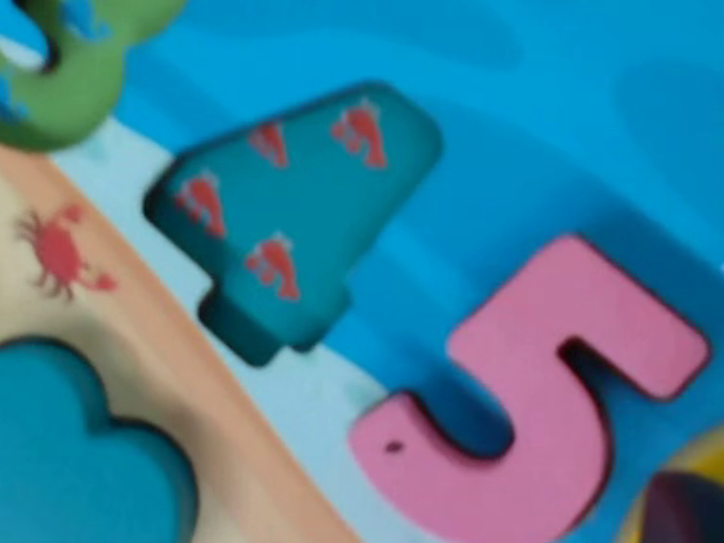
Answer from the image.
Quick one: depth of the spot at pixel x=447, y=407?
5.5 inches

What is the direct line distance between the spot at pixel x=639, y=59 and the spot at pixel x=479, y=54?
0.7 inches

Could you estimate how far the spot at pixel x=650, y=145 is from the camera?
5.5 inches

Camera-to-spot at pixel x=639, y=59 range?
5.5 inches

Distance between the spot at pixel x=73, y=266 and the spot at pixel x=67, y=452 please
1.0 inches

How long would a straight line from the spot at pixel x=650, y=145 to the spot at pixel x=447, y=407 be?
1.5 inches

